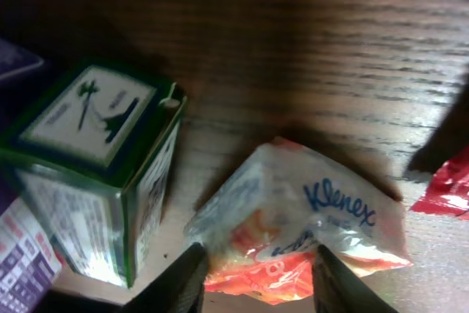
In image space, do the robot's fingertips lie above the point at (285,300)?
Yes.
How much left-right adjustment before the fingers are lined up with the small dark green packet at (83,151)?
Left 3.6 cm.
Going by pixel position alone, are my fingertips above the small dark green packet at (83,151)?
No.
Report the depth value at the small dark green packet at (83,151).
~5.8 cm.
